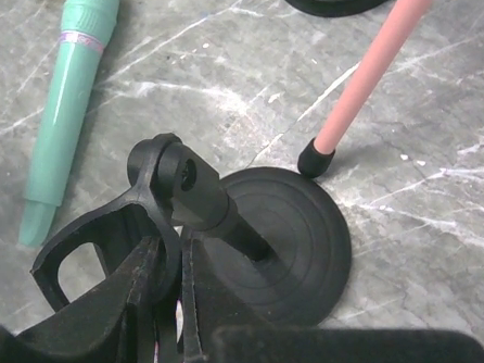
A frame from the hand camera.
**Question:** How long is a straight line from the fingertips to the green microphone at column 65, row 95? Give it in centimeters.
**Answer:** I estimate 26.6 cm.

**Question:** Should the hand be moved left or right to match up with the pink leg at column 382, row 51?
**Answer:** I'm going with right.

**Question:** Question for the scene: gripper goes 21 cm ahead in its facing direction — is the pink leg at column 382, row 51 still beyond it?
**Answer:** no

